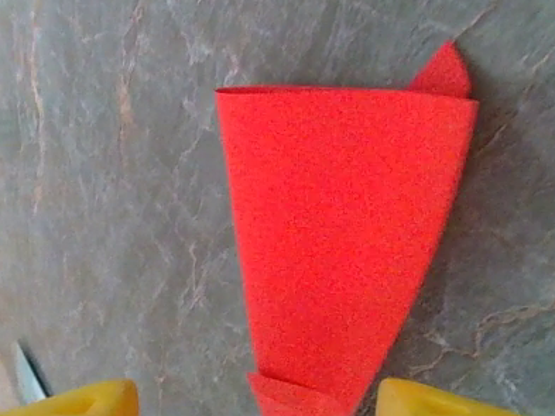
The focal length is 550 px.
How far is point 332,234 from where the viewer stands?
0.159 m

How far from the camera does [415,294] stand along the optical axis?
149 millimetres

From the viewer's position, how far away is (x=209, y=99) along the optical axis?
0.196 meters

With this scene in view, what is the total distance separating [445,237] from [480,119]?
0.031m

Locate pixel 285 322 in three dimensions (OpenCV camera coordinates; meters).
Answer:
(0.003, 0.038, 0.186)

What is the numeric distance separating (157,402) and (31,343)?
259mm

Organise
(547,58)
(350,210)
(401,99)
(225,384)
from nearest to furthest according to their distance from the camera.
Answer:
(547,58) < (401,99) < (350,210) < (225,384)

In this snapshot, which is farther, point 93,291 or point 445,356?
point 93,291

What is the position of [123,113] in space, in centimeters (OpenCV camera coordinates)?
(-7.0, -4.3, 24.7)

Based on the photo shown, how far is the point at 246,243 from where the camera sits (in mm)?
186

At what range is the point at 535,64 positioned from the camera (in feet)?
0.364

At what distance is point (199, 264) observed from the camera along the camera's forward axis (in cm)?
23.3

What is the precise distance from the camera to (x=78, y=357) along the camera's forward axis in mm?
405

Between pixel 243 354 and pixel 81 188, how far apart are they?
0.148 metres

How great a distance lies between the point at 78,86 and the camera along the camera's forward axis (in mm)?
277

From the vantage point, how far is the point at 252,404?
0.232 metres

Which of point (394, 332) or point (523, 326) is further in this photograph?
point (394, 332)

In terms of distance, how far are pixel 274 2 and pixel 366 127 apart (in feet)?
0.165

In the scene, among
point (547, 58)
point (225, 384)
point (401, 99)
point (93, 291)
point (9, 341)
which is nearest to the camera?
point (547, 58)

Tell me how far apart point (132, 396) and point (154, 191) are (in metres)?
0.166

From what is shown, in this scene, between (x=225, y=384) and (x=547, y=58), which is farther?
(x=225, y=384)

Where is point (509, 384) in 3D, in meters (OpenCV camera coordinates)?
(0.056, 0.043, 0.136)
